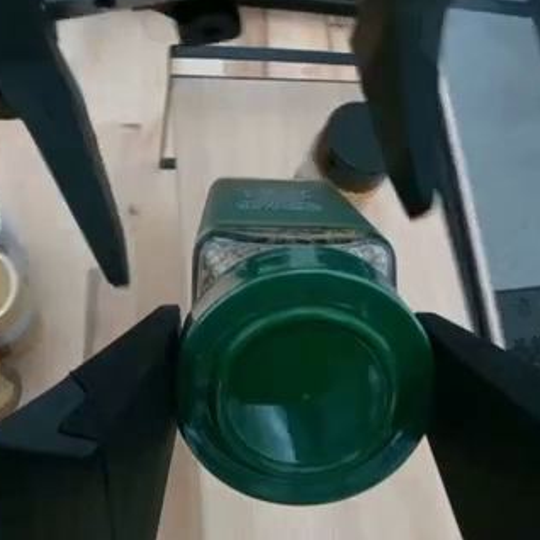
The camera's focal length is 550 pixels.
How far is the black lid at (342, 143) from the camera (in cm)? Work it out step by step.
Real span ≈ 4.5 cm
Opposite edges: (333, 111), (357, 192)
Span in pixels = √((357 − 333)² + (192 − 111)²) = 84 px
Depth = focal length × real span ÷ span in pixels = 550 × 4.5 ÷ 84 = 29.5 cm
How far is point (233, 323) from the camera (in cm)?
8.8
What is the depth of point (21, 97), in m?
0.129
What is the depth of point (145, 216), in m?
0.528
